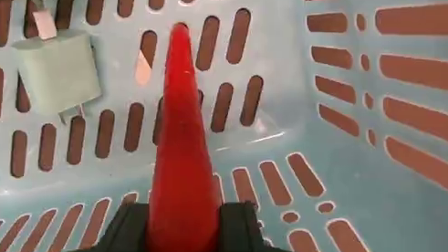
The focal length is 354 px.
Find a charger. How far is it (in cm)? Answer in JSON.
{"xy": [60, 74], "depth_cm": 21.7}
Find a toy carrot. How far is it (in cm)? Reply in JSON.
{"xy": [182, 158], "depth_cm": 14.1}
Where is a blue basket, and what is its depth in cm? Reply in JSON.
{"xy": [390, 113], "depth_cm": 16.1}
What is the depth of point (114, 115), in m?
0.256
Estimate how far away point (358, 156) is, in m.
0.193
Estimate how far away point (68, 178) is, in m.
0.264
